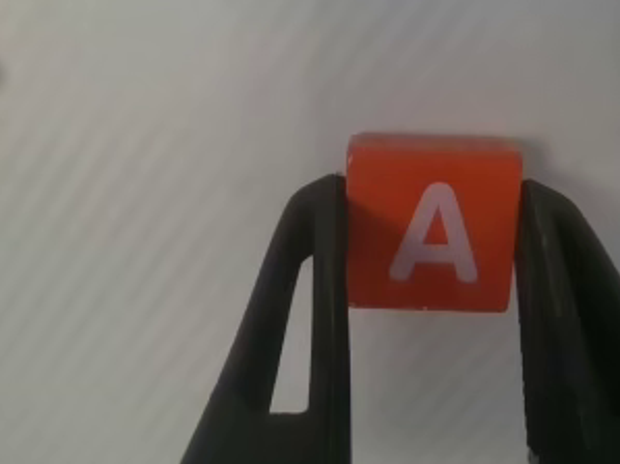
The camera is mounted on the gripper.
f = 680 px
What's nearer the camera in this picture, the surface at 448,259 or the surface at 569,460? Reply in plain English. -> The surface at 569,460 is nearer.
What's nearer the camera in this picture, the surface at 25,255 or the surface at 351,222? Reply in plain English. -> The surface at 351,222 is nearer.
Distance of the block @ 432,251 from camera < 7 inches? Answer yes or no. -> yes
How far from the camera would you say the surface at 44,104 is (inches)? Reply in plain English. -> Approximately 5.2 inches.
